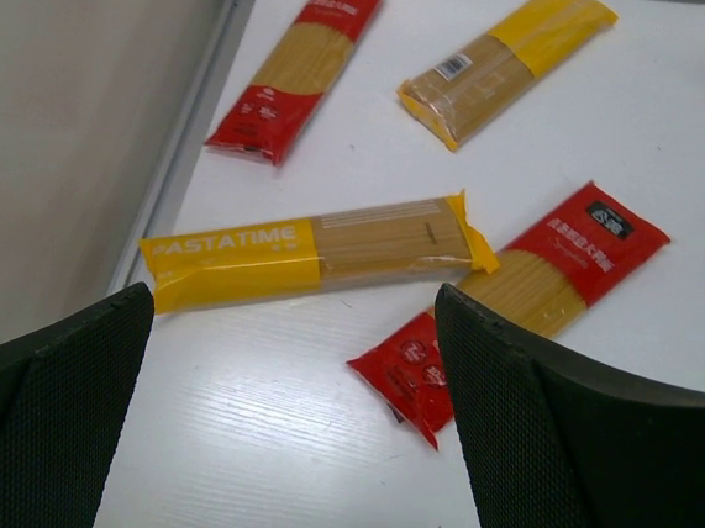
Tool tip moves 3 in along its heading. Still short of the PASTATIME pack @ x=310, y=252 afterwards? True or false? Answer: True.
